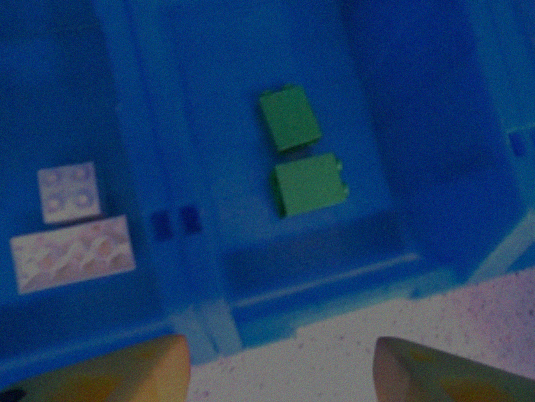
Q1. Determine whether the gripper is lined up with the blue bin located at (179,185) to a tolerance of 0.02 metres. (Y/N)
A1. N.

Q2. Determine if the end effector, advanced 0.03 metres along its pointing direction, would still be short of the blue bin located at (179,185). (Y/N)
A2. Y.

